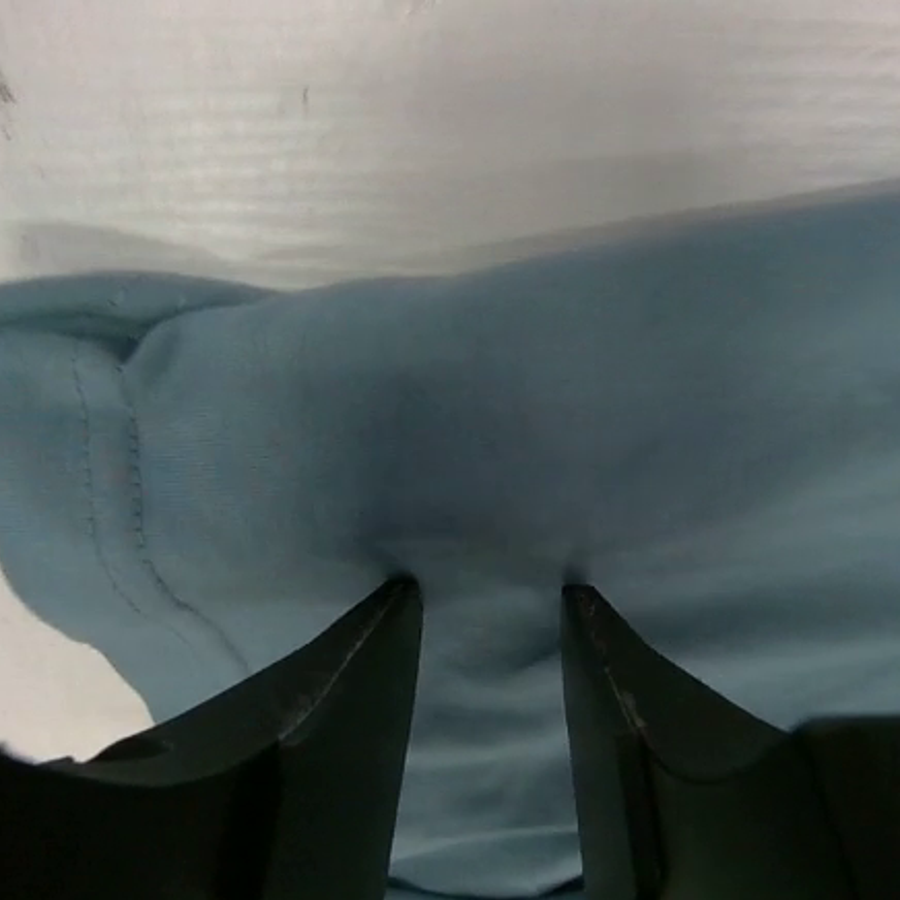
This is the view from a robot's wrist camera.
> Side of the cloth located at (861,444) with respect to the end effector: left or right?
right
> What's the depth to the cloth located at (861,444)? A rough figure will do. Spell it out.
thirteen centimetres
